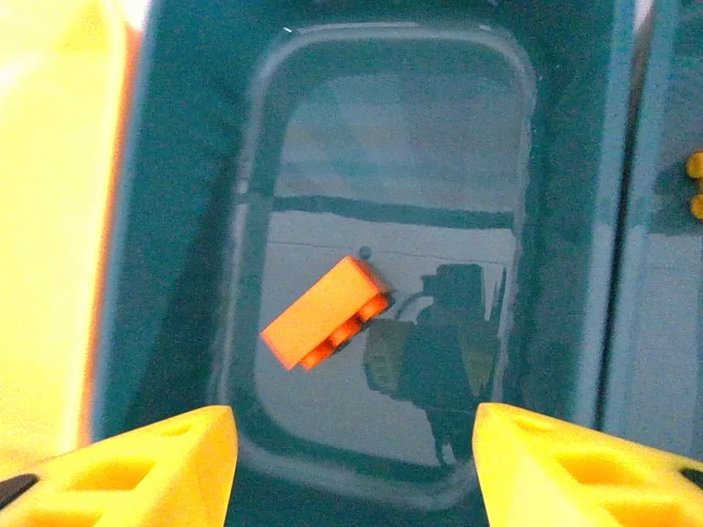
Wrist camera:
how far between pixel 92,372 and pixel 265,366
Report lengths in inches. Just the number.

3.0

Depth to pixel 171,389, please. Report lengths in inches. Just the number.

7.4

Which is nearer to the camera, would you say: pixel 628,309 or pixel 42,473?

pixel 42,473

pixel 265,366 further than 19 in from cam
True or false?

false

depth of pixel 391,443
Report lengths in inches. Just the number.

7.6

